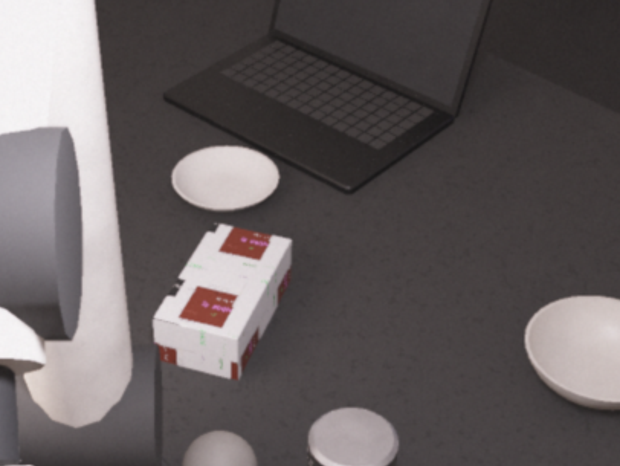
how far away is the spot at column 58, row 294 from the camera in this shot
60 cm
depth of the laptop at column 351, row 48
167 cm
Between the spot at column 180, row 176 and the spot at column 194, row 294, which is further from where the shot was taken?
the spot at column 180, row 176
